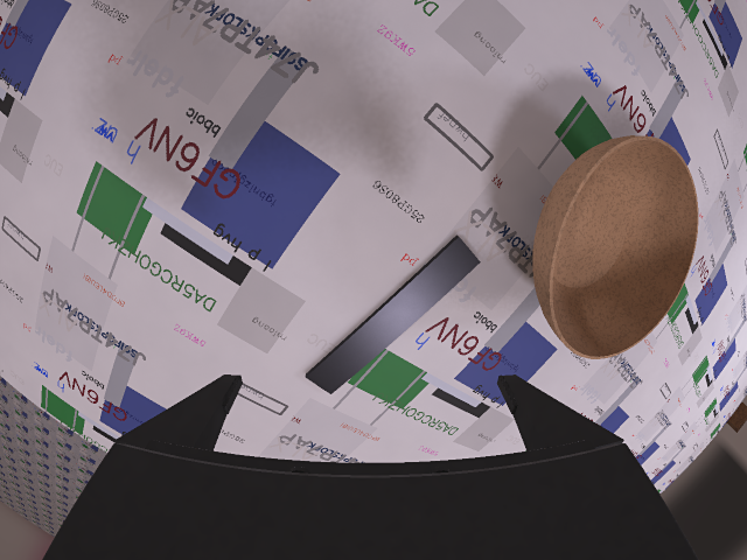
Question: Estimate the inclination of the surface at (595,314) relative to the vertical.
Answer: approx. 38°

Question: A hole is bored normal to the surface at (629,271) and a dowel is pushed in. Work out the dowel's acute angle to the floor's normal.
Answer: approx. 45°

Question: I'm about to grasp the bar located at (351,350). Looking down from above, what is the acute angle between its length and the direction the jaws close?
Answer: approx. 44°

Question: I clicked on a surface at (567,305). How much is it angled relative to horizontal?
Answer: approx. 46°

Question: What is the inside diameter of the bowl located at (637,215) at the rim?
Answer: approx. 14.4 cm

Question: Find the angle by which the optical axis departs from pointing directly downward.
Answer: approx. 24°

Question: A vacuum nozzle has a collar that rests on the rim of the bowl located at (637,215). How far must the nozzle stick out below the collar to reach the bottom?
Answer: approx. 5.2 cm

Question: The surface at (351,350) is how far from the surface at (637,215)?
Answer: approx. 24.1 cm

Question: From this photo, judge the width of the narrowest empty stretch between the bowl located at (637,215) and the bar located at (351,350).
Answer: approx. 3.5 cm

